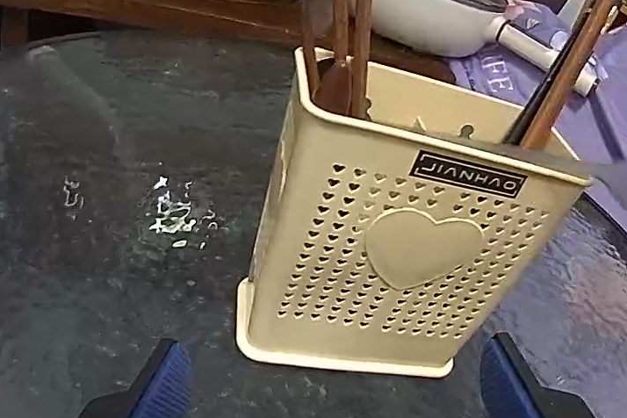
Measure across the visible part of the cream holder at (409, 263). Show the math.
True size: about 16.9 cm
Edges: (381, 372), (450, 85)
Apparent size = sqrt((450 - 381)^2 + (372 - 85)^2) = 295 px
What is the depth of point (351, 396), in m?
0.290
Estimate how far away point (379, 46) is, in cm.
80.2
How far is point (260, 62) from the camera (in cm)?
62.4
